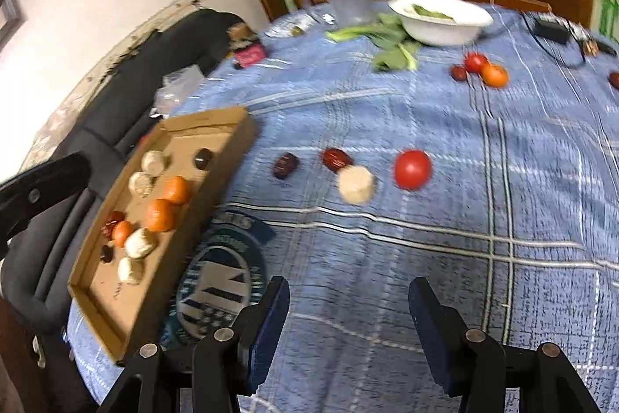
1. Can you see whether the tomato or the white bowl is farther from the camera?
the white bowl
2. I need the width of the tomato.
about 0.031 m
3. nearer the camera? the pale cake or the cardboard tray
the pale cake
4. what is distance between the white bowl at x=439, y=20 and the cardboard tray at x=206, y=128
about 0.341 m
